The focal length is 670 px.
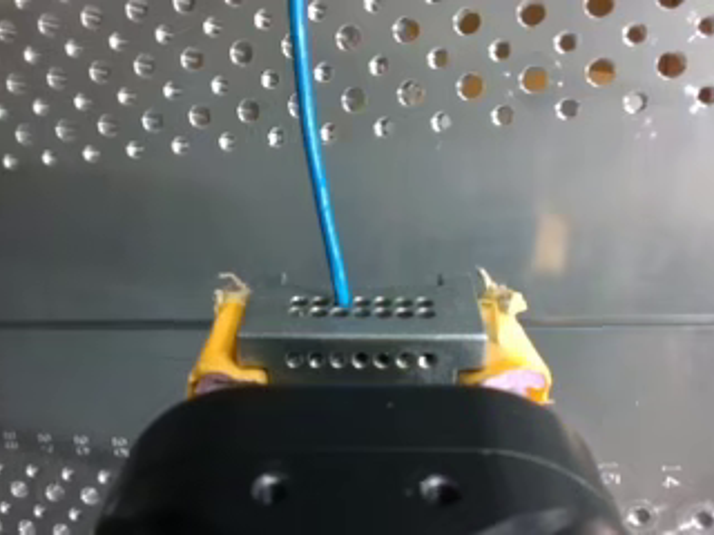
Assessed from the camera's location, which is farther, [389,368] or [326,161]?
[326,161]

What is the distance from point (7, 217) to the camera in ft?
1.029

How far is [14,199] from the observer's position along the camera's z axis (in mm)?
311

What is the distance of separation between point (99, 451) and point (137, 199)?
4.87 inches

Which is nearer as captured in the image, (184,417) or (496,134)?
(184,417)

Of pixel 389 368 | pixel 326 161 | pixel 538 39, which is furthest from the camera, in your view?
pixel 326 161

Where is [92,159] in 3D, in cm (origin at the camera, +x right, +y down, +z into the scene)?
(-11.5, -4.7, 29.7)

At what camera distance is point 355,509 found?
7.1 cm

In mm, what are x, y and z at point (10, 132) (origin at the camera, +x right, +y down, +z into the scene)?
(-155, -60, 305)

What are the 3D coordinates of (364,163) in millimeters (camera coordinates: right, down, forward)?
(3, -40, 259)

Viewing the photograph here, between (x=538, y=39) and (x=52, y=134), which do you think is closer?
(x=538, y=39)

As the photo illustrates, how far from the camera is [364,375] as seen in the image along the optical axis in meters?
0.117

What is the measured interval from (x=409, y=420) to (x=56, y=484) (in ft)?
1.001

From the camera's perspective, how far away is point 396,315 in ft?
0.394

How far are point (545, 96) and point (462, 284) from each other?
0.130 m

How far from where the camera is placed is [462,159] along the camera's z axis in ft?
0.812

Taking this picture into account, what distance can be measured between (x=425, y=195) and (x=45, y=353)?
0.649 feet

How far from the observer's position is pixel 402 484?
0.074 m

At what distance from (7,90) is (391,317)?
258 mm

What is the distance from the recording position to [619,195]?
233 millimetres

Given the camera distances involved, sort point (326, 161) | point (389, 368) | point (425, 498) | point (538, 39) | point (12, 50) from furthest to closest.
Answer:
point (12, 50)
point (326, 161)
point (538, 39)
point (389, 368)
point (425, 498)

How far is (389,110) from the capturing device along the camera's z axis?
0.253 m

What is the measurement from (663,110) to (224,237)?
173 millimetres
